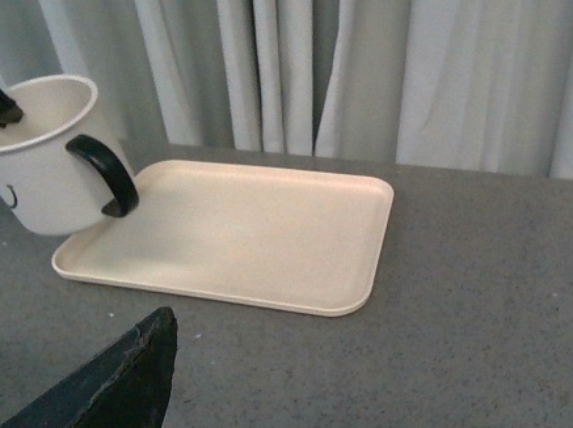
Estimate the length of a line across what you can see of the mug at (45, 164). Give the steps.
Real span ≈ 13.1 cm
Edges: (13, 87), (74, 232)
Span in pixels = √((74 − 13)² + (232 − 87)²) = 157 px
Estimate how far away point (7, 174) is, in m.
0.379
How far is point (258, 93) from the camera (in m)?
0.677
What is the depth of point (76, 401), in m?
0.072
